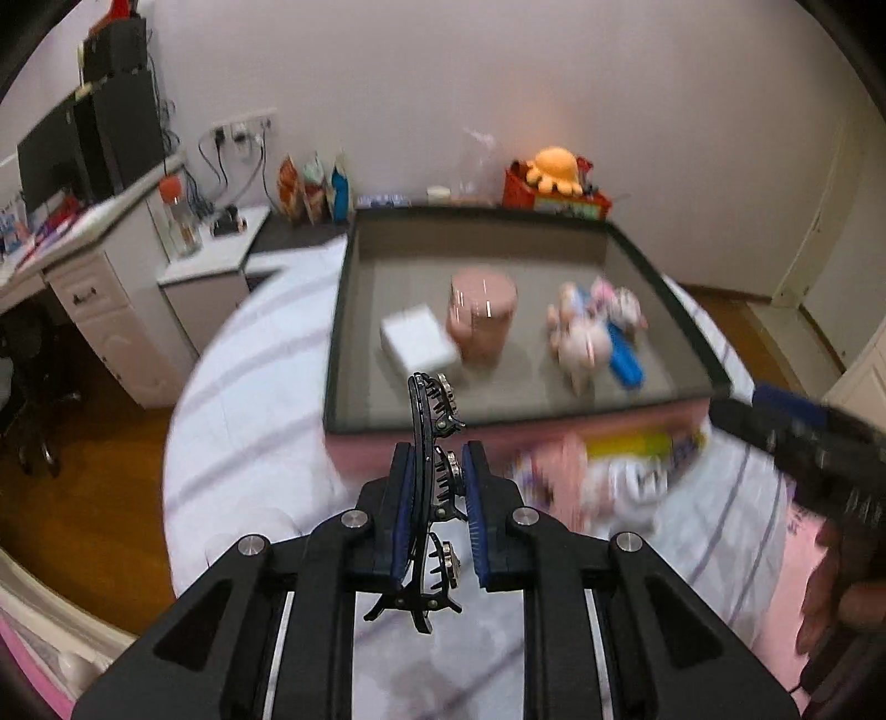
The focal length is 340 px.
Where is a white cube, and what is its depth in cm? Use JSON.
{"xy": [420, 341], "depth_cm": 23.1}
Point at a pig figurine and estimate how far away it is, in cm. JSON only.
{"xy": [582, 344], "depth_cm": 21.3}
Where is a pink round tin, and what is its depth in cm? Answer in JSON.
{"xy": [480, 313], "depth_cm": 21.4}
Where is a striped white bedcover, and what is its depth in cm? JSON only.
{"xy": [250, 388], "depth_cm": 22.4}
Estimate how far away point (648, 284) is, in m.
0.281
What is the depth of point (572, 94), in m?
0.828
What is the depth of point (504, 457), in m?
0.190
